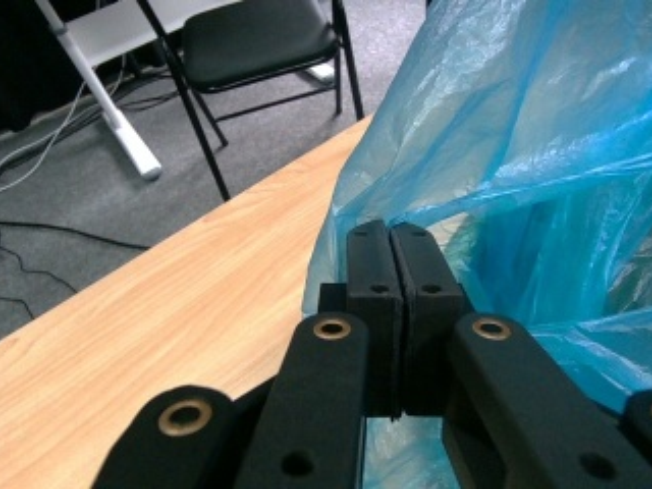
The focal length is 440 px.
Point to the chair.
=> column 249, row 39
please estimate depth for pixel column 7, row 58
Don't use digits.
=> one hundred sixty-seven centimetres
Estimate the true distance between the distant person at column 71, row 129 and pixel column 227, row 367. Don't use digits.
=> no distant person in view
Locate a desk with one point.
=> column 147, row 306
